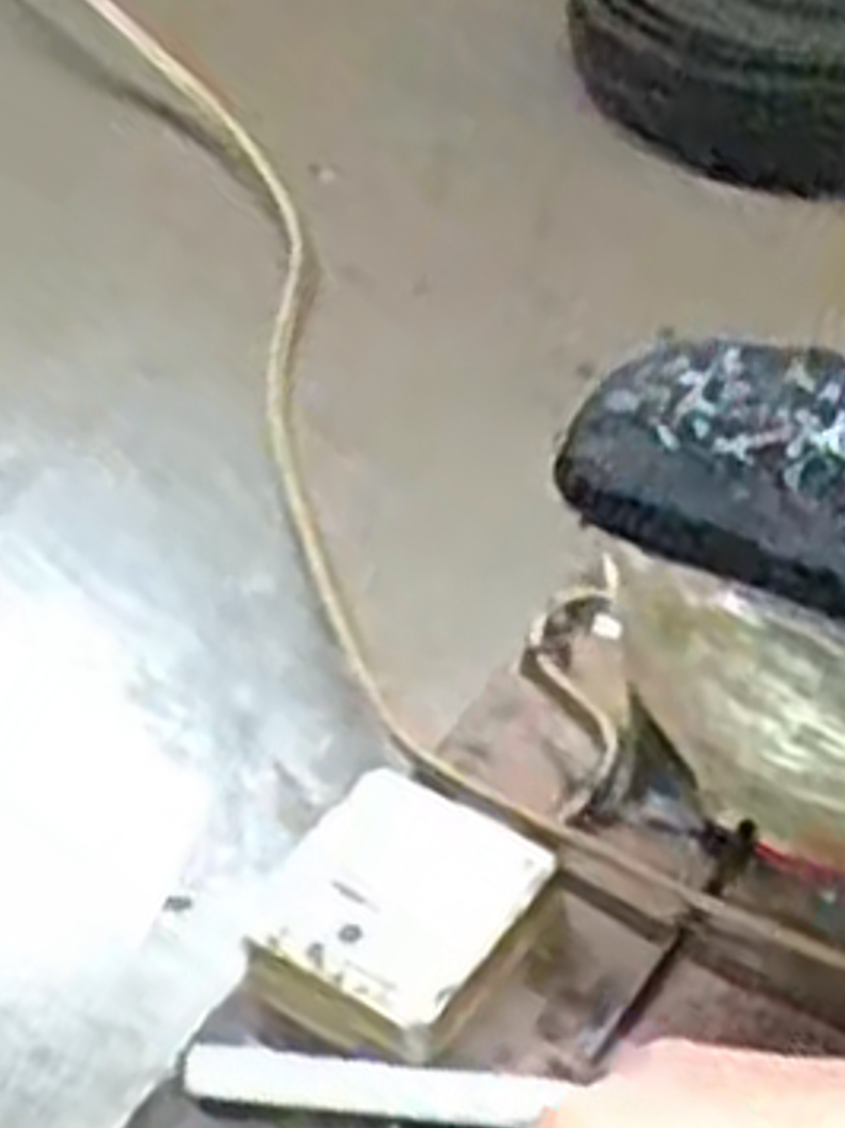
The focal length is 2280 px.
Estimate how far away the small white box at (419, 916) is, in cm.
44.2
